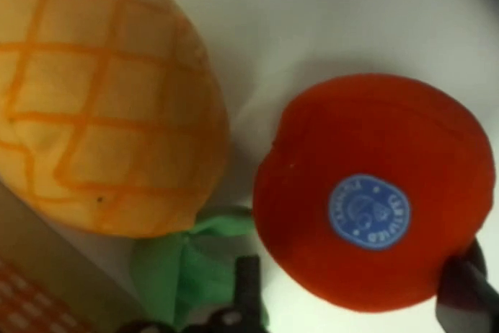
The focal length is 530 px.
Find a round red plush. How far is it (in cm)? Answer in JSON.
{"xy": [376, 195], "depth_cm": 15.7}
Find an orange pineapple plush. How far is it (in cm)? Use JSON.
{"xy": [81, 94], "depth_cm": 14.7}
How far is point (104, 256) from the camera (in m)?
0.25
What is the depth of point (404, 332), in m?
0.24
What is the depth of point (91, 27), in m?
0.15
